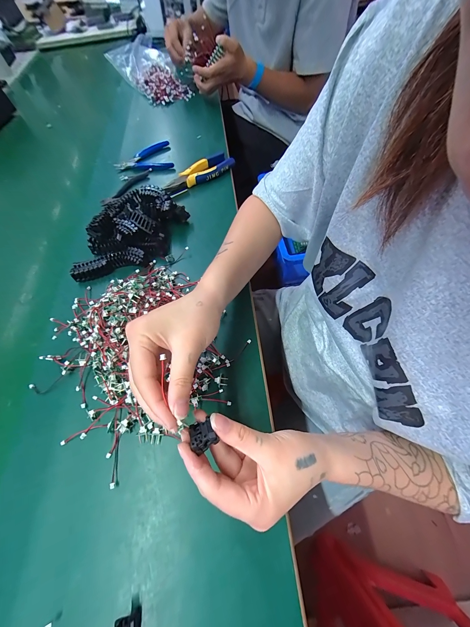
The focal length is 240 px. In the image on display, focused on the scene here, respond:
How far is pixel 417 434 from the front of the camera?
233mm

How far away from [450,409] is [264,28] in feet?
3.21

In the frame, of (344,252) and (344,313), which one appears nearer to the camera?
(344,252)

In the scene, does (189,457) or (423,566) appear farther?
(423,566)

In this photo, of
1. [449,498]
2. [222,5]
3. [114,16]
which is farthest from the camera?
[114,16]

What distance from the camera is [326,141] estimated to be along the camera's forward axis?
0.22 metres

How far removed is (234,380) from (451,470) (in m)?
0.26

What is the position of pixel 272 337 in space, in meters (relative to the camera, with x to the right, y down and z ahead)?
(0.078, 0.049, 0.486)

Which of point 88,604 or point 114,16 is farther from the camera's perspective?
point 114,16

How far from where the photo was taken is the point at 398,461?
254 mm

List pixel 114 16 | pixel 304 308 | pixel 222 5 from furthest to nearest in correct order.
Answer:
pixel 114 16 → pixel 222 5 → pixel 304 308

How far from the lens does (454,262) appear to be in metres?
0.16

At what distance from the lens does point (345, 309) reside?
0.28 m

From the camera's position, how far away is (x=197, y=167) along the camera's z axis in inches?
19.07

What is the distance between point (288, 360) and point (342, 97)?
354mm

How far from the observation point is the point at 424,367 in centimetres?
20.4

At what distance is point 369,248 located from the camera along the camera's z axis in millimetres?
227

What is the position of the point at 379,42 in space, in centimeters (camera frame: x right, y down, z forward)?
(9.9, -18.5, 16.2)

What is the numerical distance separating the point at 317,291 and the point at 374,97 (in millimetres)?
182

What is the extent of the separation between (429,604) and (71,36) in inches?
87.39

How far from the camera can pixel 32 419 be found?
0.28m

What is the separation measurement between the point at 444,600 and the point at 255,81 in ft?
4.76

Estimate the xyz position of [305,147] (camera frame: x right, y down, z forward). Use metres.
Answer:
(0.073, -0.173, 0.246)
